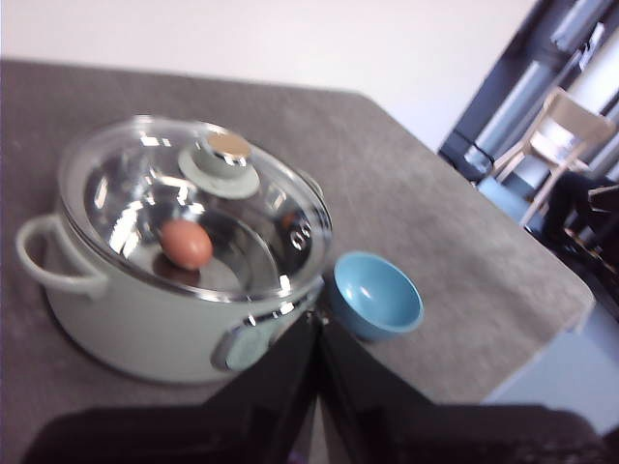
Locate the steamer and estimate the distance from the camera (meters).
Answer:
(146,309), 0.309 meters

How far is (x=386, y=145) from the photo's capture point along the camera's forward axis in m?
1.009

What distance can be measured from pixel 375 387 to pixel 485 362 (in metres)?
0.567

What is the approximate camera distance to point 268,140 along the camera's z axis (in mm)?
798

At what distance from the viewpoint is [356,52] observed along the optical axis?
1109mm

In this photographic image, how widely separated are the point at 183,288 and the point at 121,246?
147 millimetres

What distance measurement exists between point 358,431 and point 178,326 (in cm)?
27.1

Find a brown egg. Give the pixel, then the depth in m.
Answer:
(186,244), 0.414 m

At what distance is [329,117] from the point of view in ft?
3.273

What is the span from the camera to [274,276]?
0.473 metres

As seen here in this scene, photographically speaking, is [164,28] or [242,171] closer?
[242,171]

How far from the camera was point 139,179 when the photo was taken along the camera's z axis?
431 mm

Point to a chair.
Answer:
(562, 136)

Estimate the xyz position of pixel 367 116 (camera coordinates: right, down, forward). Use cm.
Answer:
(12.6, -29.2, 110.2)

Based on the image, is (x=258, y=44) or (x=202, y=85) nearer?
(x=202, y=85)

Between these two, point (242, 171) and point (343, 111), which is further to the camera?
point (343, 111)

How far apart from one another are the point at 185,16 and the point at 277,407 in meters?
0.859

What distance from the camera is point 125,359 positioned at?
1.140 ft

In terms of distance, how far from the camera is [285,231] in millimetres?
476

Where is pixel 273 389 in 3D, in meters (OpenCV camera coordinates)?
(-0.008, 0.030, 0.084)
